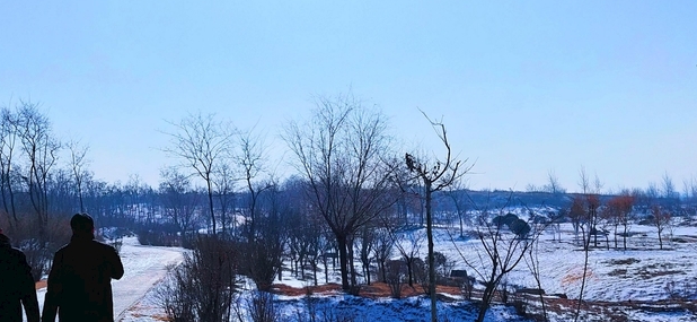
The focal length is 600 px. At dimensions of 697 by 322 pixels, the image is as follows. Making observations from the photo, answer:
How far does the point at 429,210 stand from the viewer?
9222 mm

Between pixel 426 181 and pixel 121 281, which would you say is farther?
pixel 121 281

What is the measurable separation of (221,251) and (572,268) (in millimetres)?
33348

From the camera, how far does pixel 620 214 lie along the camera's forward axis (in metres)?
54.4

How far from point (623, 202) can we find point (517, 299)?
136 feet

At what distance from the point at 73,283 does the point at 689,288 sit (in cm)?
2898

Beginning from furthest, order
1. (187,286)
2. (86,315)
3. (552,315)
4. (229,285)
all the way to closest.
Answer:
(552,315), (187,286), (229,285), (86,315)

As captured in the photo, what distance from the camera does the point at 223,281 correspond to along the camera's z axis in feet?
27.0

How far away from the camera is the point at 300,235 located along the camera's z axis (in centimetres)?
3565

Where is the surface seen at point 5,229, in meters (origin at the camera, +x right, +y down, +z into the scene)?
(-17.86, 3.65, 32.75)

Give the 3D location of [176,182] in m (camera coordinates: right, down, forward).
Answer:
(-12.80, 1.67, 46.21)

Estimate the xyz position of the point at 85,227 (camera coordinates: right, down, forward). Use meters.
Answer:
(-2.21, 0.57, 5.23)

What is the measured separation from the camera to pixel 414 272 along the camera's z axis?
27727 mm

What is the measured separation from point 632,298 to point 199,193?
62.6 m

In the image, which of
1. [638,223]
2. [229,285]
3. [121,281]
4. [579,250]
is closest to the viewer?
[229,285]

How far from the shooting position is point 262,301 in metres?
7.57

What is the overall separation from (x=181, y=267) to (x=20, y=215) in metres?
38.2

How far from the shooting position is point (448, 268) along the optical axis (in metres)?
36.4

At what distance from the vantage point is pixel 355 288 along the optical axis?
23998 millimetres

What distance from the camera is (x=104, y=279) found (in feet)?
17.2

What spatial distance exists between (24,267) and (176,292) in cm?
650

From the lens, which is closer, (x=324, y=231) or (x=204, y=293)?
(x=204, y=293)

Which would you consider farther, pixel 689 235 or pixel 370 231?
pixel 689 235
